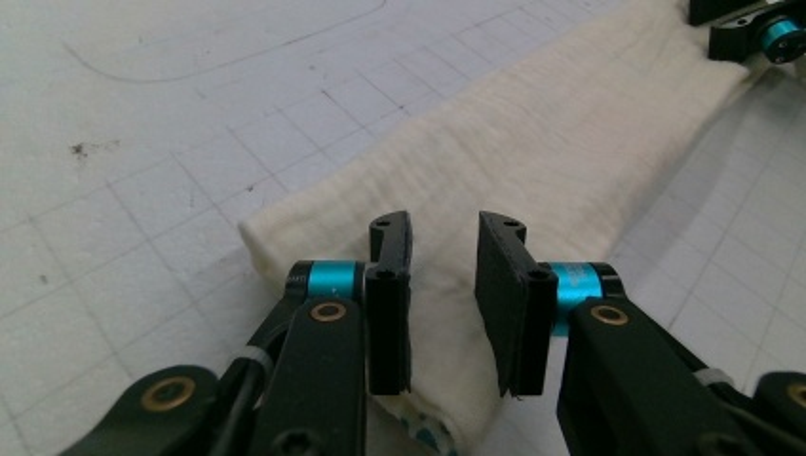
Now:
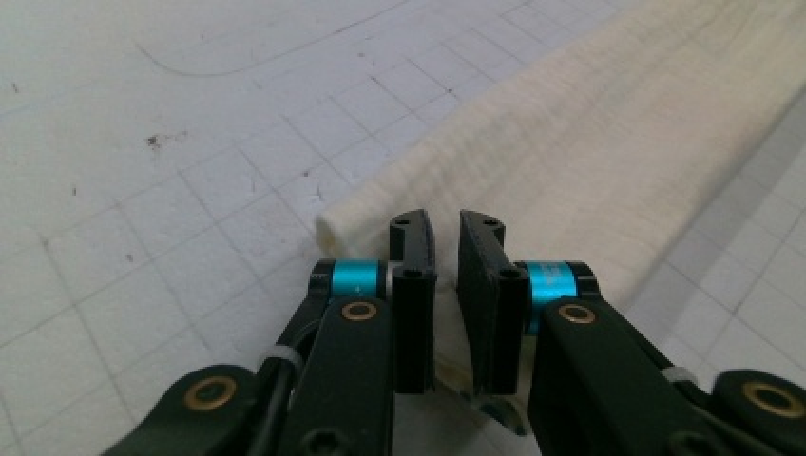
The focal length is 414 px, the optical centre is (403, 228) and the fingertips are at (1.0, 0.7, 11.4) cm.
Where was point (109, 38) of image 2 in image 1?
[31, 35]
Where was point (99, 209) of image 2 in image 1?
[9, 224]
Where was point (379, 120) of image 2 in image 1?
[329, 135]
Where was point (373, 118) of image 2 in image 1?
[323, 132]
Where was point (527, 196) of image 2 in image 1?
[468, 207]
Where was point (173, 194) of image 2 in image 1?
[100, 208]
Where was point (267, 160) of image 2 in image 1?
[208, 173]
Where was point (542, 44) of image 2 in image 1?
[491, 64]
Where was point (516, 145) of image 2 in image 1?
[455, 155]
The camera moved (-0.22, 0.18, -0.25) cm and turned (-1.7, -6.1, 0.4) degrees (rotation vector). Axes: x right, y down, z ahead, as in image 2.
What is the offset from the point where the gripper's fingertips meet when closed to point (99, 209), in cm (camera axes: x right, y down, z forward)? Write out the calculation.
In image 1: (9, 224)
Lens distortion: small
Without the rotation = (9, 224) rotated by (1.7, 6.1, -0.4) degrees = (85, 215)
Parallax in x = 85 − 99 = -14 px
Pixels from centre = 85 − 403 = -318 px
Depth = (focal length × move right − pixels from centre × move ahead) ÷ parallax = (414 × (-0.22) − (-318) × (-0.25)) ÷ (-14) = (-91.08 − 79.5) ÷ (-14) = -170.58 ÷ (-14) = 12.2 cm
Right of the camera ≈ -9.1 cm
Down from the camera ≈ -0.5 cm
From the fingertips = (right, down, depth) − fingertips = (-9.1, -0.5, 12.2) − (1.0, 0.7, 11.4) = (-10.1, -1.2, 0.8) cm
Between the fingers? no
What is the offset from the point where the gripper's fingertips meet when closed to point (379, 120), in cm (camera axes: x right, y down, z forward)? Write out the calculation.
In image 1: (329, 135)
Lens distortion: small
Without the rotation = (329, 135) rotated by (1.7, 6.1, -0.4) degrees = (373, 124)
Parallax in x = 373 − 379 = -6 px, too small to triangulate
Depth ≈ 15.2 cm
Right of the camera = (x − centre x) × depth ÷ focal length = (379 − 403) × 15.2 ÷ 414 = -0.9 cm
Down from the camera = (y − centre y) × depth ÷ focal length = (120 − 228) × 15.2 ÷ 414 = -4.0 cm
From the fingertips = (right, down, depth) − fingertips = (-0.9, -4.0, 15.2) − (1.0, 0.7, 11.4) = (-1.9, -4.7, 3.8) cm
Between the fingers? no
